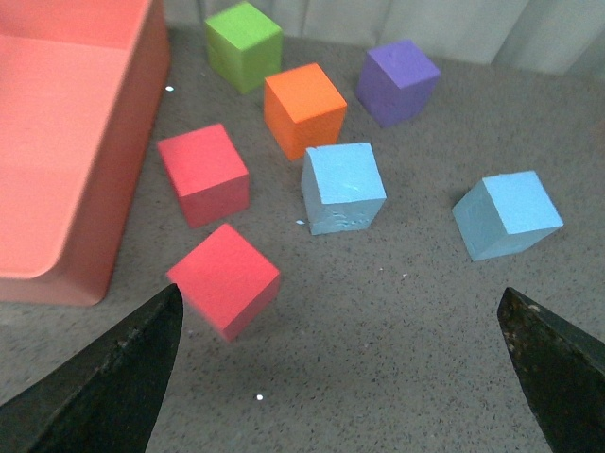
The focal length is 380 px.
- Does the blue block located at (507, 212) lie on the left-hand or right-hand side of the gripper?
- Pretty sure it's right.
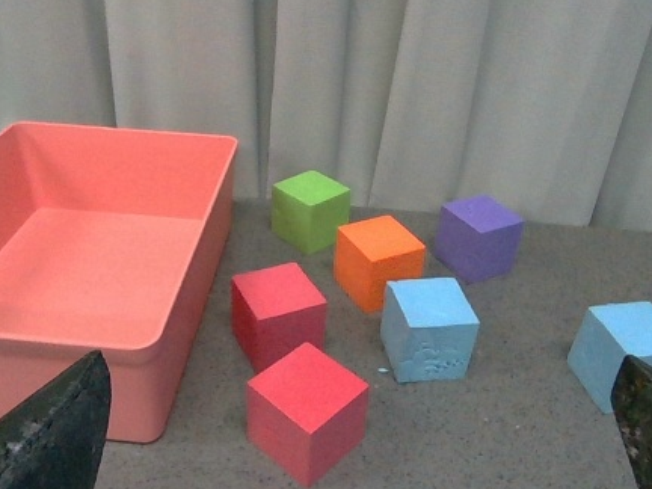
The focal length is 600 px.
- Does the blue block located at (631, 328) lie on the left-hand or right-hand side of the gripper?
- Pretty sure it's right.
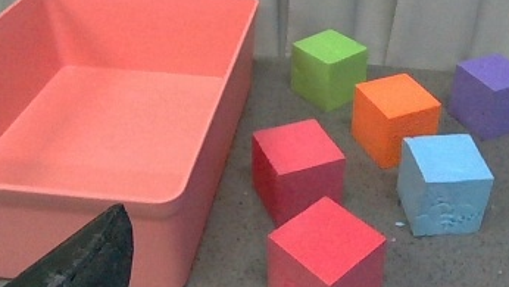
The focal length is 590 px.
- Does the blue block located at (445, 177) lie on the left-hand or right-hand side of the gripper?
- Pretty sure it's right.
